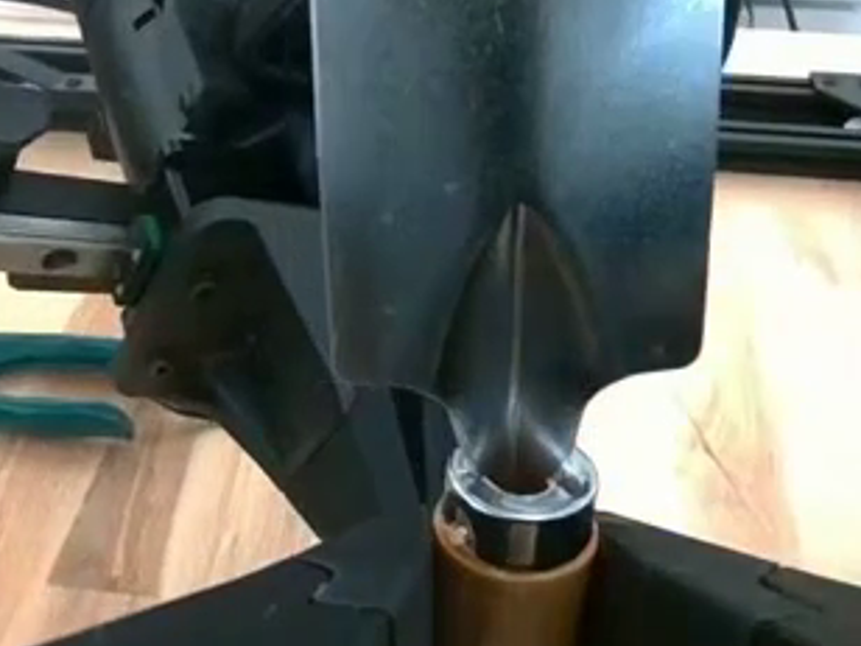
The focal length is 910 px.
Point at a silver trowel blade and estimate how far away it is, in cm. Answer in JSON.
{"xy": [515, 1], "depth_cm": 8.9}
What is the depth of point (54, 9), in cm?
60.2
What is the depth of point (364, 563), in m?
0.080
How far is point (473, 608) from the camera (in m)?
0.093
